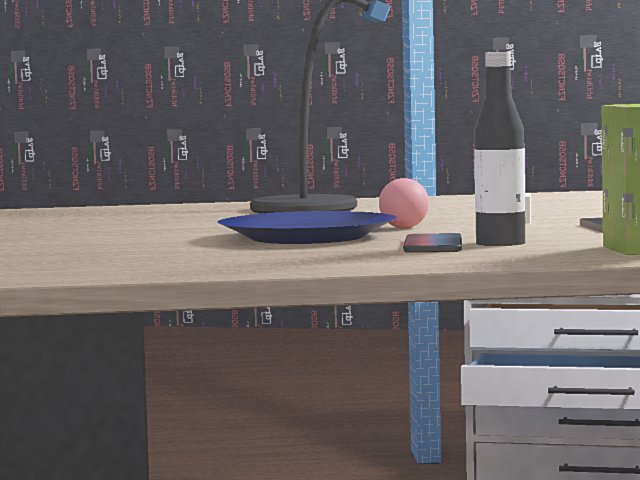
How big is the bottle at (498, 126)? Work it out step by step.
Actual span ≈ 23.0 cm
Opposite edges: (498, 52), (500, 245)
Apparent span = sqrt((500 - 498)^2 + (245 - 52)^2) = 193 px
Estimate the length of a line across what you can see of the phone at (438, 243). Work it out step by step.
Actual span ≈ 6.8 cm
Opposite edges: (404, 243), (461, 243)
Apparent span = 461 - 404 = 57 px
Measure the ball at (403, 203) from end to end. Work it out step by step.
Actual span ≈ 6.5 cm
Opposite edges: (386, 185), (420, 220)
Apparent span = sqrt((420 - 386)^2 + (220 - 185)^2) = 49 px
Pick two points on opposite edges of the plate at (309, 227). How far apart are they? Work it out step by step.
Actual span ≈ 18.8 cm
Opposite edges: (227, 227), (378, 227)
Apparent span = 378 - 227 = 151 px
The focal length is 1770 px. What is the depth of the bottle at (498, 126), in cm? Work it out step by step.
Depth = focal length * actual span / apparent span = 1770 * 23.0 / 193 = 210.9 cm
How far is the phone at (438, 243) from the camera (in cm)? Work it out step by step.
Depth = focal length * actual span / apparent span = 1770 * 6.8 / 57 = 211.2 cm
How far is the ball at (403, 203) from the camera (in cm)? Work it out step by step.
Depth = focal length * actual span / apparent span = 1770 * 6.5 / 49 = 234.8 cm
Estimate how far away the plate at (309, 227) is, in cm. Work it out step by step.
Depth = focal length * actual span / apparent span = 1770 * 18.8 / 151 = 220.4 cm
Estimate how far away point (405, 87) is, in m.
3.79
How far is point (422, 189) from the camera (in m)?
2.35
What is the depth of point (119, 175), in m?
5.81
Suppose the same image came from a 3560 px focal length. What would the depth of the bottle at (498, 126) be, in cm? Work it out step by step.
Depth = focal length * actual span / apparent span = 3560 * 23.0 / 193 = 424.2 cm
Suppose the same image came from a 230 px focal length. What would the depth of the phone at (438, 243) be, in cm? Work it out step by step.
Depth = focal length * actual span / apparent span = 230 * 6.8 / 57 = 27.4 cm
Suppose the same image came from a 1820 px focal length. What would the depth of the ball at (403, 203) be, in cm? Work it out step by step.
Depth = focal length * actual span / apparent span = 1820 * 6.5 / 49 = 241.4 cm
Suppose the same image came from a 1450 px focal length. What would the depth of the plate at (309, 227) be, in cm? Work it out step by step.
Depth = focal length * actual span / apparent span = 1450 * 18.8 / 151 = 180.5 cm
